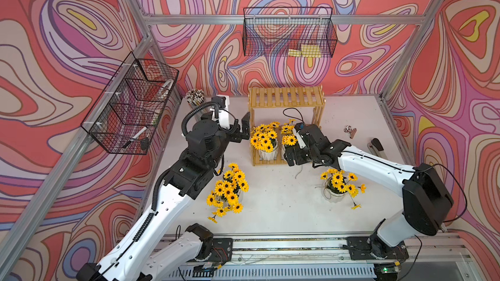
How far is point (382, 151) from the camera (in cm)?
95.6
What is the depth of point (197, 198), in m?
0.498
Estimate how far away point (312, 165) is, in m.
0.754
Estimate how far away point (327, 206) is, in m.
0.856
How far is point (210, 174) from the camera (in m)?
0.501
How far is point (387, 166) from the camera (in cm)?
51.0
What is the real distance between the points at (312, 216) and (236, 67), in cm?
79.1
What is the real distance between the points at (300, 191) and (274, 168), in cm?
14.5
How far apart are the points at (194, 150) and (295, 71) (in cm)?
80.2
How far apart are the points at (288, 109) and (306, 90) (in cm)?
18.2
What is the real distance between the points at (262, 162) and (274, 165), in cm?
5.6
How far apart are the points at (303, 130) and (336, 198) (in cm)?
31.4
